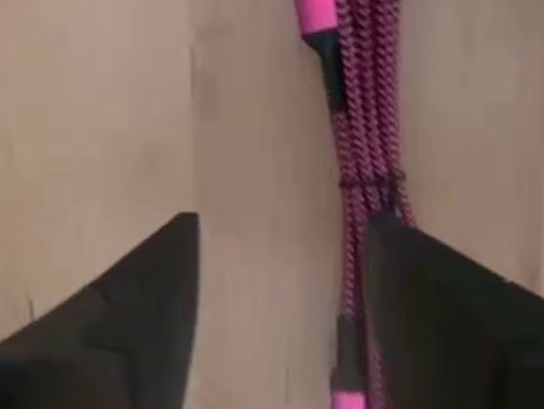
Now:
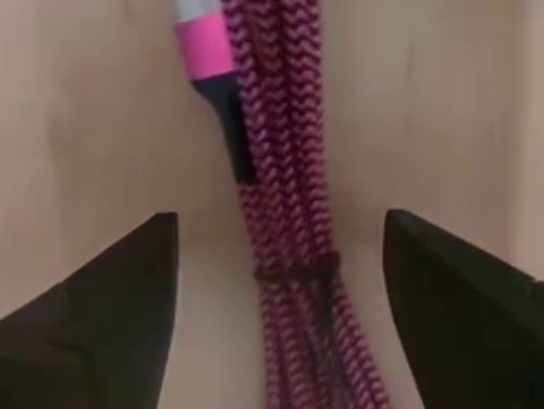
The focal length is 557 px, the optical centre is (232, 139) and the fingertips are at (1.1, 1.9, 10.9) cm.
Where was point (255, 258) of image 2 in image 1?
[341, 170]
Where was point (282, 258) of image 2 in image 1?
[361, 169]
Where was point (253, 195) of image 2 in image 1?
[343, 120]
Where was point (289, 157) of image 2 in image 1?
[372, 91]
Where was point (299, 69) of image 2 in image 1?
[384, 25]
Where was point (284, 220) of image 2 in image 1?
[365, 139]
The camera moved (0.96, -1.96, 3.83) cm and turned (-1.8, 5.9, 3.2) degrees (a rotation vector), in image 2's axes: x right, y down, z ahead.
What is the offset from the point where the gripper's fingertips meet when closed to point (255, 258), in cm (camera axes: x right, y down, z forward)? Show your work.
Match in image 1: (341, 170)
Lens distortion: small
With the camera's turn undone = (341, 170) rotated by (1.8, -5.9, -3.2) degrees = (283, 148)
Shift in y = 148 - 258 = -110 px
Pixels from centre = 148 - 139 = 9 px
Depth = (focal length * move down - pixels from centre * move ahead) / shift = (557 * (-1.96) - 9 * 3.83) / (-110) = (-1091.72 - 34.47) / (-110) = -1126.19 / (-110) = 10.2 cm
Right of the camera = (x - centre x) * depth / focal length = (255 - 232) * 10.2 / 557 = 0.4 cm
Down from the camera = (y - centre y) * depth / focal length = (258 - 139) * 10.2 / 557 = 2.2 cm
From the fingertips = (right, down, depth) - fingertips = (0.4, 2.2, 10.2) - (1.1, 1.9, 10.9) = (-0.7, 0.3, -0.7) cm
Is that point where the fingertips would close? yes
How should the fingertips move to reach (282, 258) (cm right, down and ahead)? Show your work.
Match in image 1: (361, 169)
Lens distortion: small
With the camera's turn undone = (361, 169) rotated by (1.8, -5.9, -3.2) degrees = (303, 146)
Shift in y = 146 - 258 = -112 px
Pixels from centre = 146 - 139 = 7 px
Depth = (focal length * move down - pixels from centre * move ahead) / shift = (557 * (-1.96) - 7 * 3.83) / (-112) = (-1091.72 - 26.81) / (-112) = -1118.53 / (-112) = 10.0 cm
Right of the camera = (x - centre x) * depth / focal length = (282 - 232) * 10.0 / 557 = 0.9 cm
Down from the camera = (y - centre y) * depth / focal length = (258 - 139) * 10.0 / 557 = 2.1 cm
From the fingertips = (right, down, depth) - fingertips = (0.9, 2.1, 10.0) - (1.1, 1.9, 10.9) = (-0.2, 0.2, -0.9) cm
Is that point where the fingertips would close? yes
